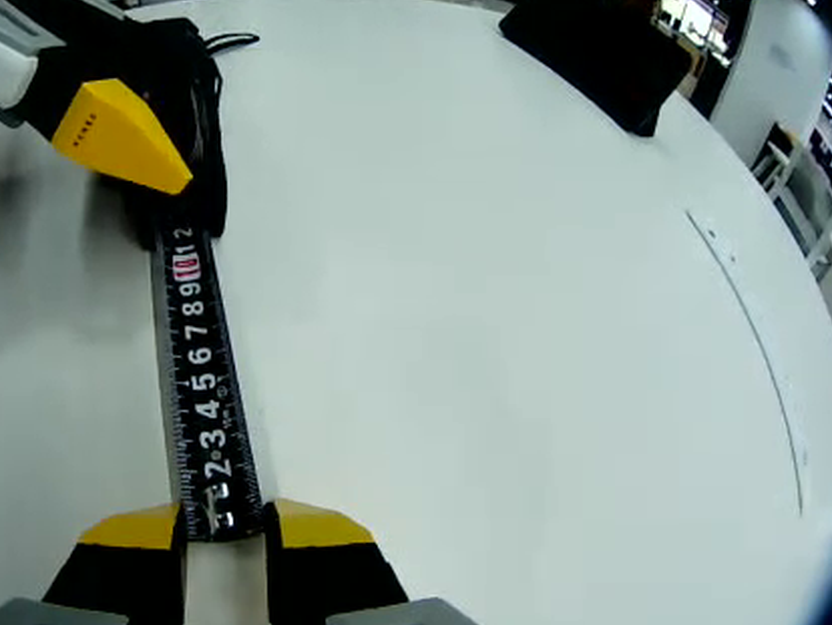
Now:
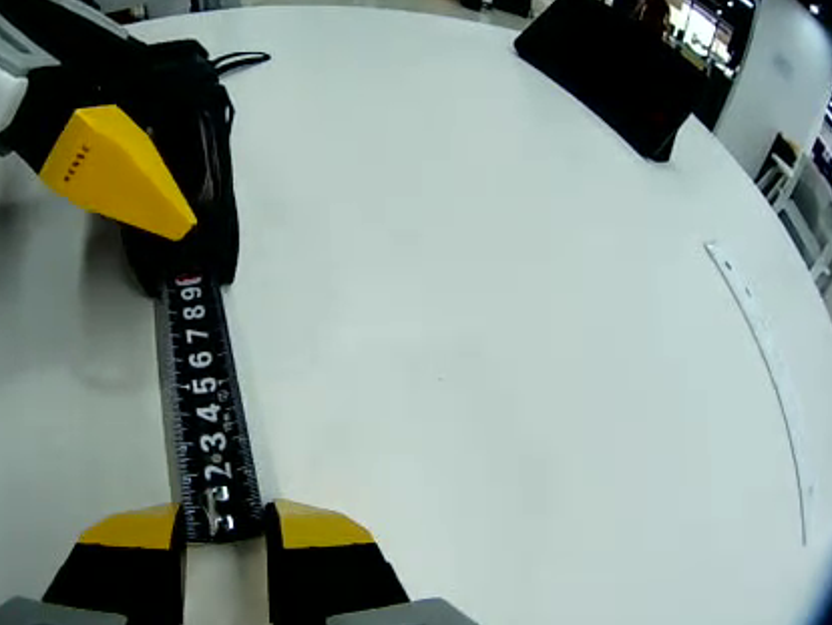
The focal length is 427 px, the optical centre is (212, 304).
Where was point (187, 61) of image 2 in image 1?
[179, 37]
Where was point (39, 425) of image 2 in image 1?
[44, 379]
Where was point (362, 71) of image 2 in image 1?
[352, 52]
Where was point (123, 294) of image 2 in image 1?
[124, 256]
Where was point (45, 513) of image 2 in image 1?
[50, 462]
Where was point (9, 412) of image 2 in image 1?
[15, 369]
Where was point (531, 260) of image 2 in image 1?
[516, 225]
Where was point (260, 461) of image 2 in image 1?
[256, 405]
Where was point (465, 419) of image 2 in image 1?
[453, 368]
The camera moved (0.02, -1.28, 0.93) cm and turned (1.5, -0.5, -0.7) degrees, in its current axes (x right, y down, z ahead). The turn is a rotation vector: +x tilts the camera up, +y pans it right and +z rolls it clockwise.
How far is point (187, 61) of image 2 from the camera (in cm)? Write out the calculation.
In image 1: (179, 37)
Lens distortion: too large to triangulate
Estimated depth ≈ 13.1 cm
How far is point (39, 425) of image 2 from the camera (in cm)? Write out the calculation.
In image 1: (44, 379)
Lens distortion: too large to triangulate
Estimated depth ≈ 14.6 cm
